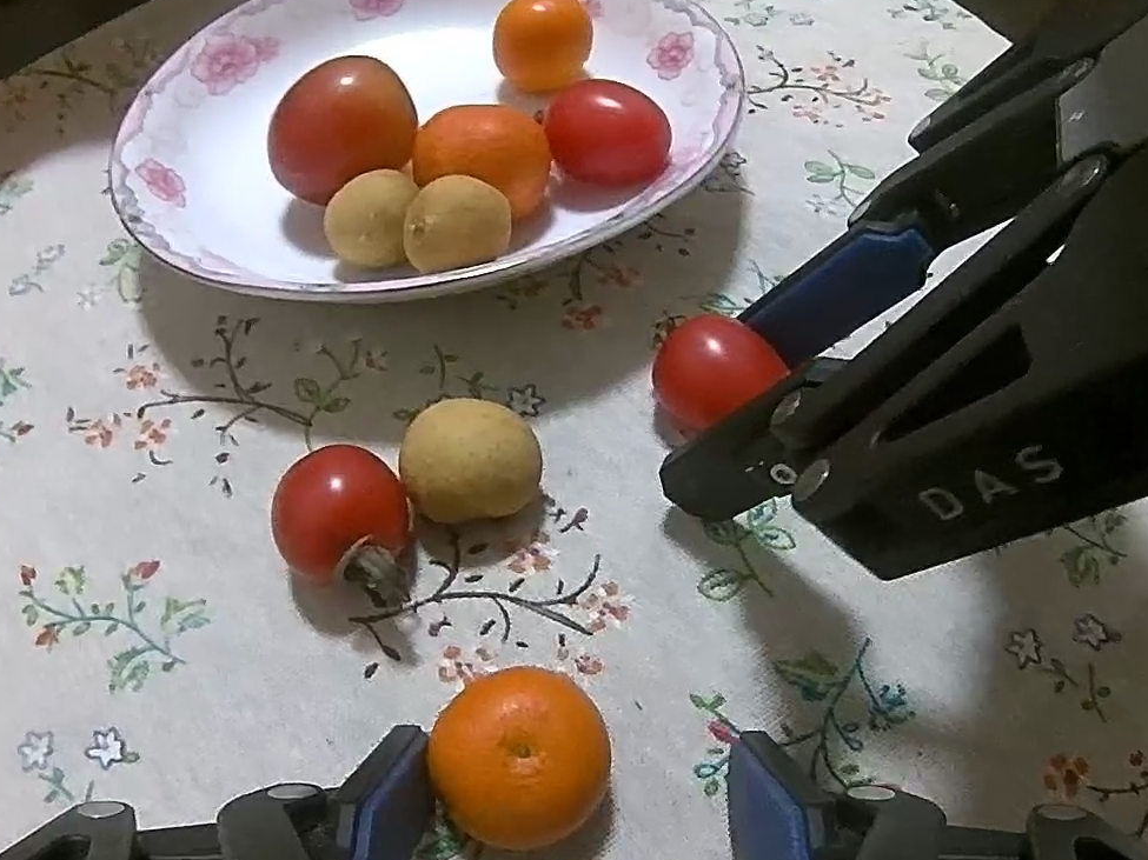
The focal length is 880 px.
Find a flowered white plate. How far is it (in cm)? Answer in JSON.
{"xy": [212, 224], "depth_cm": 21.7}
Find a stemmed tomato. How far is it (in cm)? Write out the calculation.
Position in the image: (339, 511)
Edge pixels: (272, 498), (410, 531)
Size in the image = sqrt((410 - 272)**2 + (531 - 498)**2) = 142 px
Actual size ~ 2.8 cm
Depth = focal length * actual size / size in the image = 880 * 2.8 / 142 = 17.4 cm
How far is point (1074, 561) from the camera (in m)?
0.18
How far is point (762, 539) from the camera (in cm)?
18.7
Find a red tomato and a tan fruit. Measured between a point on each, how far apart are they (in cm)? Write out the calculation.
Red tomato: at (716, 371), depth ~ 18.2 cm
Tan fruit: at (470, 460), depth ~ 17.2 cm
Offset in the image plane ~ 5.4 cm
Depth offset = 18.2 - 17.2 = 1.0 cm
Total distance = sqrt(offset in the image plane**2 + depth offset**2) = sqrt(5.4**2 + 1.0**2) = 5.5 cm
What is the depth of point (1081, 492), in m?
0.09
